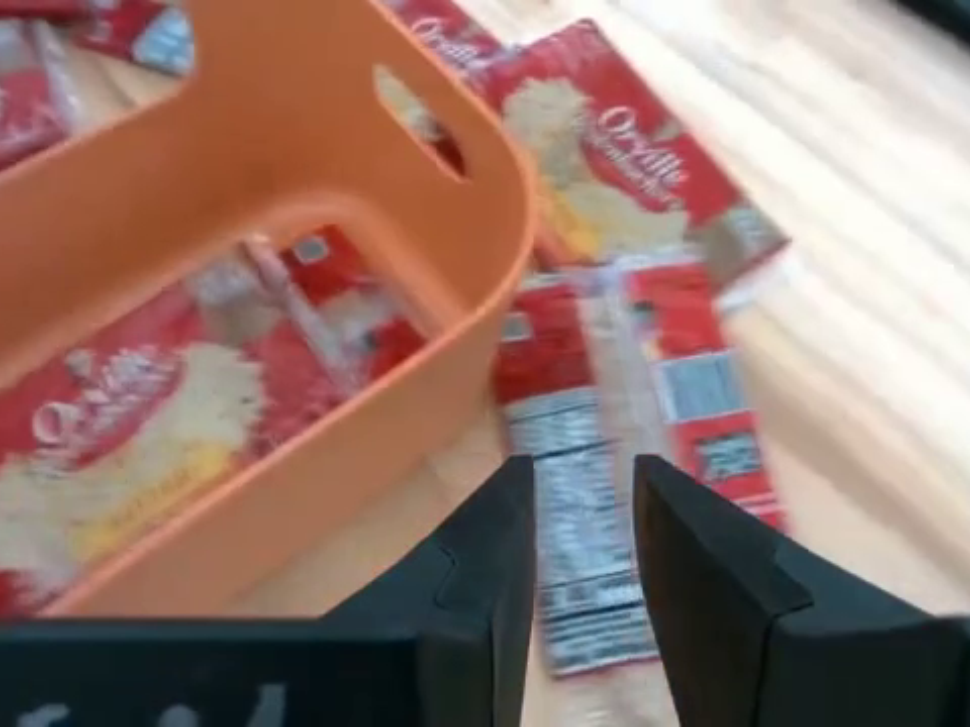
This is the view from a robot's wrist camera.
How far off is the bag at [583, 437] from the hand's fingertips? Looks like 16.2 cm.
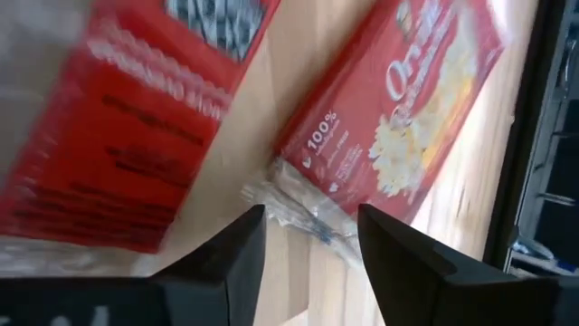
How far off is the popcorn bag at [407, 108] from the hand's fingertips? Looks like 7.4 cm.
